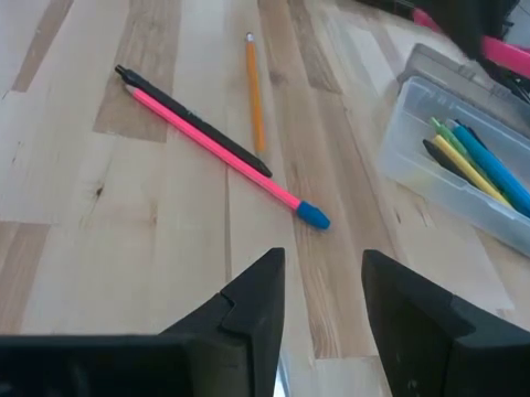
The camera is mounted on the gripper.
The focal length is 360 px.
Tell me the sideways offset of the black pen near (131,77) relative to the end effector. Left: 13.1 cm.
Does the TCP fall short of the black pen near (131,77) after 29 cm along its heading? No.
What distance is the pink pen near (306,210) from the robot's fingertips? 13.9 cm.
